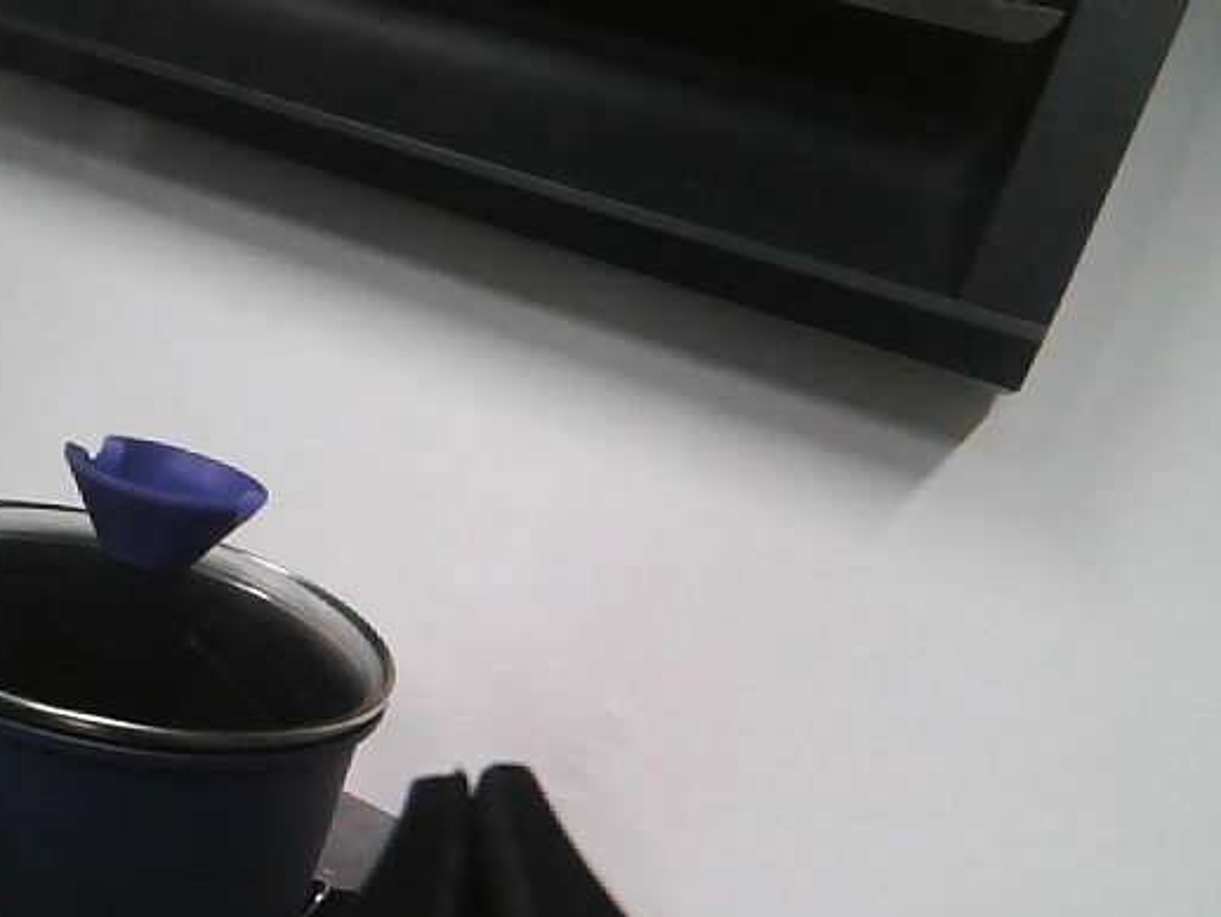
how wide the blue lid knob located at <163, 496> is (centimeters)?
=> 4.9 centimeters
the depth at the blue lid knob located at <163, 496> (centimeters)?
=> 33.9 centimeters
